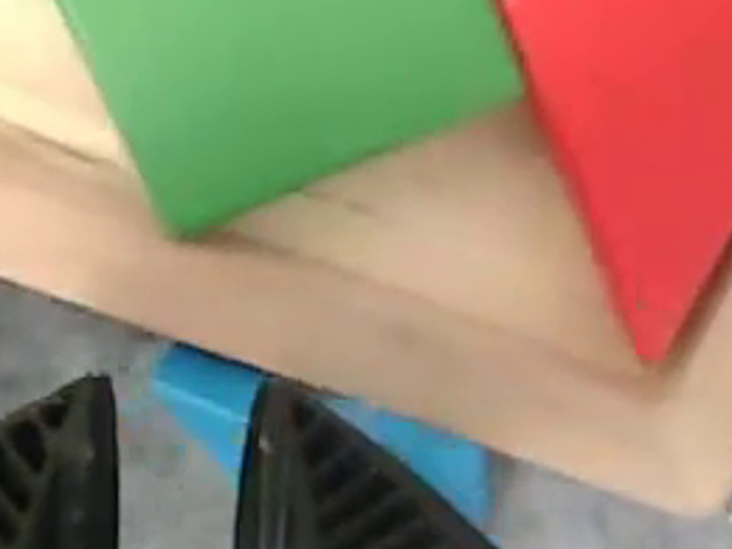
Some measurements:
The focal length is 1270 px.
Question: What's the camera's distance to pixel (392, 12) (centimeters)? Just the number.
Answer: 12.0

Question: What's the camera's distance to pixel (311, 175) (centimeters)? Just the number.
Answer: 12.5

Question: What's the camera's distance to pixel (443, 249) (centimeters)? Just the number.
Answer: 13.9

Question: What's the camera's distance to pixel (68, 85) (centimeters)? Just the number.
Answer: 12.9

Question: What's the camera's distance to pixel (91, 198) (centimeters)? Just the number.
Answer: 13.0

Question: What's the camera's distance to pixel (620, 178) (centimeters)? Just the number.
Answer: 12.8

